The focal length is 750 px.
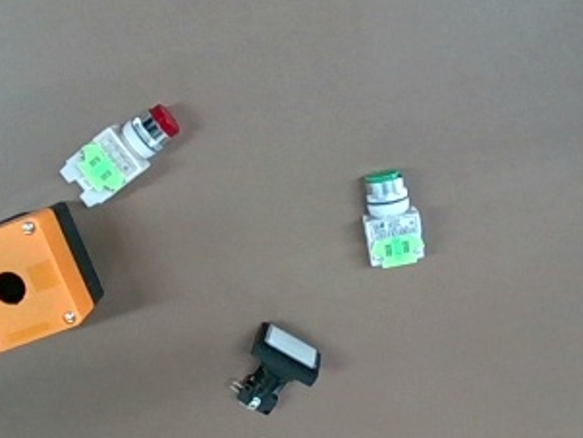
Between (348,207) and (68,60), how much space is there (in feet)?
0.720

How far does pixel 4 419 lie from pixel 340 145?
1.083ft

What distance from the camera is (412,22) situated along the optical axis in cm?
51.0

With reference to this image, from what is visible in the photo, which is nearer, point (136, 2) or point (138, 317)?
point (136, 2)

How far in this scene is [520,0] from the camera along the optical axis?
0.507 metres

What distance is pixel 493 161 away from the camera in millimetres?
528

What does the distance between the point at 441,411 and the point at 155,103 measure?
31.1cm

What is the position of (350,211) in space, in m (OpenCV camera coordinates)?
(0.042, -0.005, 0.536)

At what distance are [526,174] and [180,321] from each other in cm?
27.1

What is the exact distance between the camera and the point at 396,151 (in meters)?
0.527

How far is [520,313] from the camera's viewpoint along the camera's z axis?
550mm

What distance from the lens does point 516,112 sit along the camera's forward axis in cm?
52.2

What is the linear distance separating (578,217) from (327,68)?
20.9 centimetres

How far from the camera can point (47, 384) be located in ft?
1.849

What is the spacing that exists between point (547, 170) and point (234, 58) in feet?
0.764

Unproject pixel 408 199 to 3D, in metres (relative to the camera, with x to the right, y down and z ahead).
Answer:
(0.080, -0.013, 0.512)

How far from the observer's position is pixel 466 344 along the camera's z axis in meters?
0.555

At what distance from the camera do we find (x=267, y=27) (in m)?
0.511

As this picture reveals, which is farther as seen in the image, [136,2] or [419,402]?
[419,402]

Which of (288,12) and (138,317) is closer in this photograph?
(288,12)

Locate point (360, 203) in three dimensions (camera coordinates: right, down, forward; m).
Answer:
(0.049, -0.011, 0.535)
